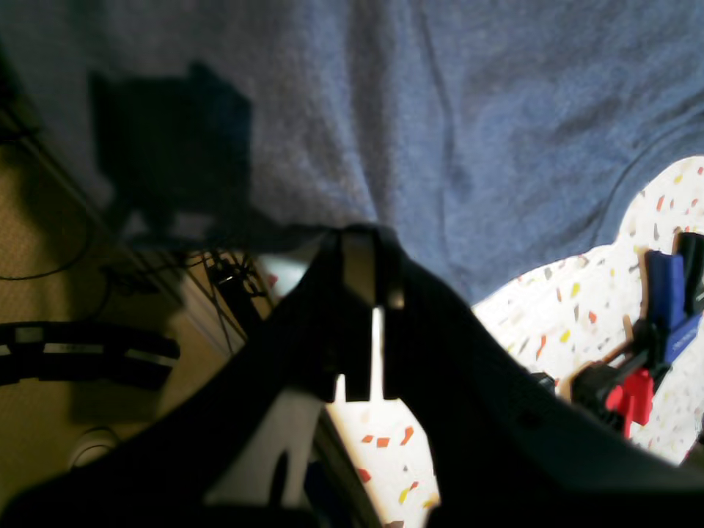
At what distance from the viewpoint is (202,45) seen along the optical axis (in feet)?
0.468

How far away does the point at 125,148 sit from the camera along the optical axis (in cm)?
14.6

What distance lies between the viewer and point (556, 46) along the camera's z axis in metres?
0.213

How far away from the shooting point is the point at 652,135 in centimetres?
27.8

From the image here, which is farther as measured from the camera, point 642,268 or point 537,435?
point 642,268

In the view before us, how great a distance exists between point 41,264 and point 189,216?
0.772 m

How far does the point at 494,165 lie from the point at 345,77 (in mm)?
94

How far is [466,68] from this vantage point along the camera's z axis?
0.632 ft

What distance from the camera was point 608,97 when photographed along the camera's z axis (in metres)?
0.244

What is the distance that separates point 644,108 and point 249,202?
27.6 cm

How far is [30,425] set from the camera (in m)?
0.791

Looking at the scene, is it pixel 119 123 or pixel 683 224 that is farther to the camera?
pixel 683 224

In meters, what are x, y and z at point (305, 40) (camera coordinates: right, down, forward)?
(-0.017, -0.080, 0.145)

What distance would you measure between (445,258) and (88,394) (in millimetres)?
895

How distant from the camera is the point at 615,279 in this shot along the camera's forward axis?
0.315m

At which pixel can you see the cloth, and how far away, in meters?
(448, 133), 0.198 meters

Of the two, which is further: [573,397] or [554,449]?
[573,397]

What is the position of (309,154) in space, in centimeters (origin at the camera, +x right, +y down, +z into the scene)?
(-1.6, -4.1, 15.2)
